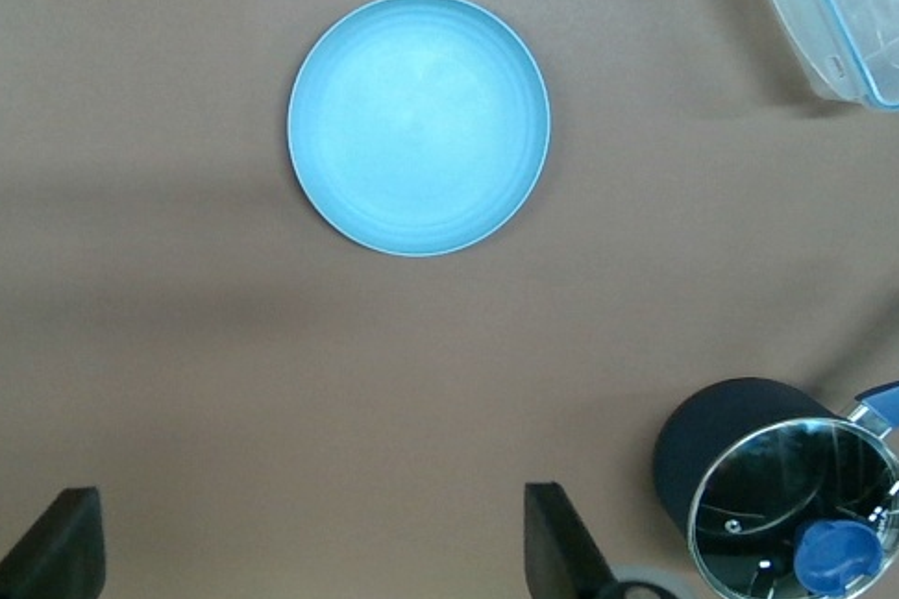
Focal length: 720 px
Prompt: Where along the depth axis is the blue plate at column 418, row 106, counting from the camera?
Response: Maybe 55.8 cm.

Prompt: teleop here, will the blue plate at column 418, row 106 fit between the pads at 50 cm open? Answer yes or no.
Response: Yes

